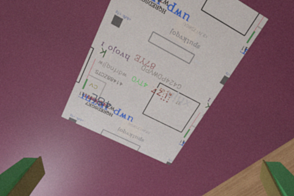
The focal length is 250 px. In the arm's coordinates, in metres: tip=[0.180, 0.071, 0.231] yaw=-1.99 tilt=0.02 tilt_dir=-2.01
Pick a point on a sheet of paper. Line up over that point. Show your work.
Sheet of paper: pixel (160, 65)
Going straight down, the gripper lands at: (166, 39)
Gap right in the picture ≈ -0.010 m
Gap up in the picture ≈ -0.041 m
Picture right, in the arm's axes = (cos(yaw), sin(yaw)) = (cos(-1.99), sin(-1.99)) = (-0.407, -0.913)
Picture up, in the arm's axes = (-sin(yaw), cos(yaw)) = (0.913, -0.407)
Move = gap right · picture right + gap up · picture up = -0.010 · (-0.407, -0.913) + (-0.041) · (0.913, -0.407) = (-0.033, 0.026) m
Target = tip + move = (0.180, 0.071) + (-0.033, 0.026) = (0.147, 0.097) m
Distance to move = √((-0.033)² + 0.026²) = 0.042 m
Lined up to begin with (within 0.02 m)? 0.042 ≥ 0.02, so no
